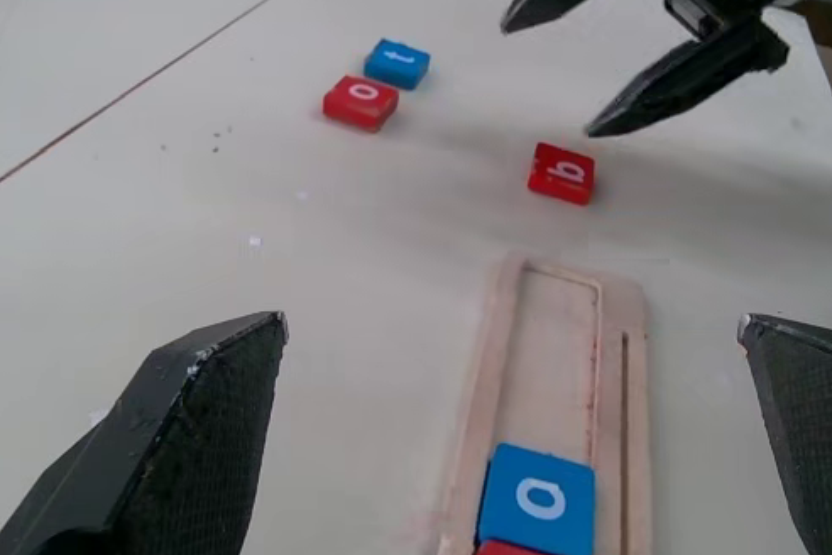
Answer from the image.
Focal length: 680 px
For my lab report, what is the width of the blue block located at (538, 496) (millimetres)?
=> approximately 31 millimetres
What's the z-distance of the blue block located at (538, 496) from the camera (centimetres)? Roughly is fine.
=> approximately 19 centimetres
